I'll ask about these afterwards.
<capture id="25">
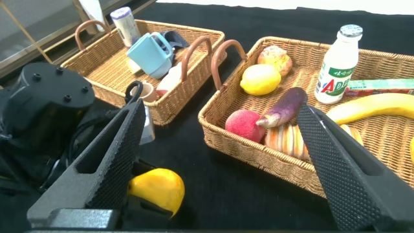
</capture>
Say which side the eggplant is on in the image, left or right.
right
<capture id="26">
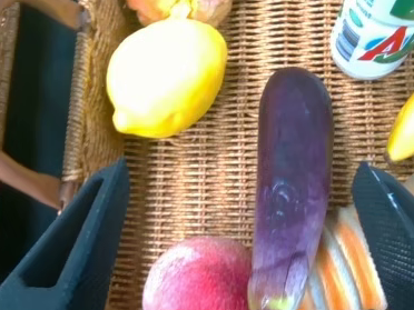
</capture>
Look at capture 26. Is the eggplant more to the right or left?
right
